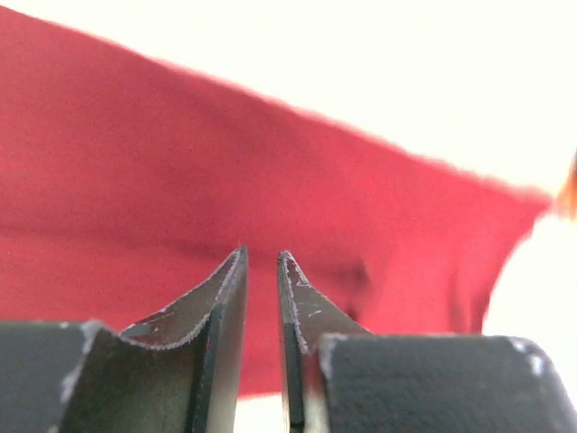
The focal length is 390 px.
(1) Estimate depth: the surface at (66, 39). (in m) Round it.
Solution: 0.17 metres, roughly.
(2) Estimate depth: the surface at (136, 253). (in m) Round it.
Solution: 0.23 metres, roughly.
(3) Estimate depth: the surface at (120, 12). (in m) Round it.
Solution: 0.18 metres, roughly.
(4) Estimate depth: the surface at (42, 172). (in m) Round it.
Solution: 0.19 metres, roughly.
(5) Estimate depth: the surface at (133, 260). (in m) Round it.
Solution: 0.23 metres, roughly.
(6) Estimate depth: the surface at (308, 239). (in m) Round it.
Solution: 0.29 metres, roughly.
